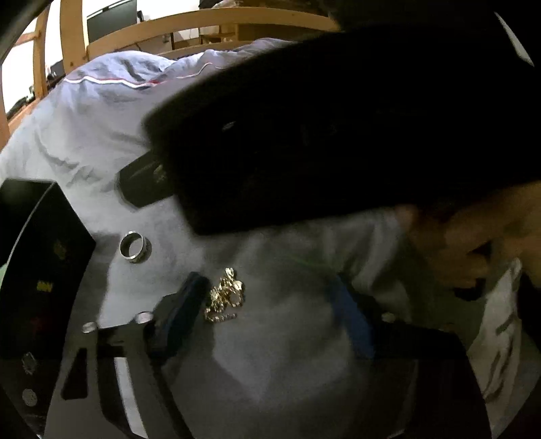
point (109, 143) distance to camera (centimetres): 15.8
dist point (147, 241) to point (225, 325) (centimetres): 7.4
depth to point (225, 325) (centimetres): 9.4
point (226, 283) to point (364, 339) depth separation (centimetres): 4.7
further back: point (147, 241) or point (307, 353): point (147, 241)
